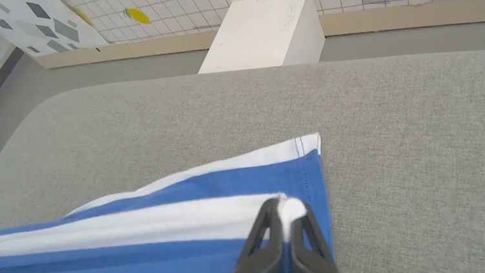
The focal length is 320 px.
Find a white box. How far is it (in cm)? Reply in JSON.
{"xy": [269, 35], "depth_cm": 69.8}
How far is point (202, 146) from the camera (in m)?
0.300
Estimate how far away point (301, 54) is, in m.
0.712
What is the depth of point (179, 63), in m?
1.049
